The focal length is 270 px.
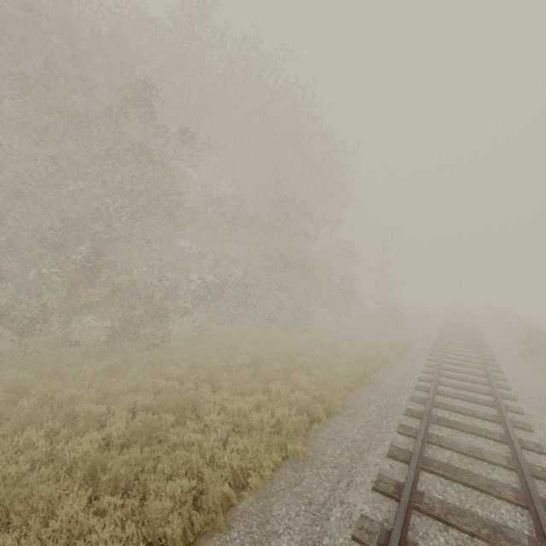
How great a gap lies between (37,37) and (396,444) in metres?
16.7

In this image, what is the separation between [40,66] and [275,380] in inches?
530

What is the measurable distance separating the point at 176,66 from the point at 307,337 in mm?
15655

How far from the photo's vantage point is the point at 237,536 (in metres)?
3.55

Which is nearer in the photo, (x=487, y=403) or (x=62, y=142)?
(x=487, y=403)

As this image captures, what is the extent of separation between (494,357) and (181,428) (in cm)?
1394

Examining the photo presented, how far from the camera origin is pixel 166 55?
505 inches

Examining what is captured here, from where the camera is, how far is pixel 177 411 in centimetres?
697

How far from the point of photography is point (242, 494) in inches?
186

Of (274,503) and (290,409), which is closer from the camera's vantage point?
(274,503)

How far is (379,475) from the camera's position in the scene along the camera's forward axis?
14.6 feet

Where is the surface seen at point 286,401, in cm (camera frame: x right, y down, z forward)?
(36, 349, 742)

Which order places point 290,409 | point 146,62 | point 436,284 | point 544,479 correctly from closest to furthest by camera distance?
point 544,479, point 290,409, point 146,62, point 436,284

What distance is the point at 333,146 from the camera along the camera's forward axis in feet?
66.7

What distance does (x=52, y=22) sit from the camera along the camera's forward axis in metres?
8.60

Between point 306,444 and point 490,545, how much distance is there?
9.95 ft

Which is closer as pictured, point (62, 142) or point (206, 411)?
point (206, 411)

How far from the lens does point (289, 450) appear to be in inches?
207

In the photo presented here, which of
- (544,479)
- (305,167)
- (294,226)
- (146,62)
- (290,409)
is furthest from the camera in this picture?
(305,167)

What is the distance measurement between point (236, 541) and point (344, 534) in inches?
53.9

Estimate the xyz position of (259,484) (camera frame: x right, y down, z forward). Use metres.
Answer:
(-0.22, 3.56, 4.60)

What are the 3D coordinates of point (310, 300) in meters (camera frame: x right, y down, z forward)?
(2.70, 1.97, 19.39)

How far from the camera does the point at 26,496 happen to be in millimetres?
4410
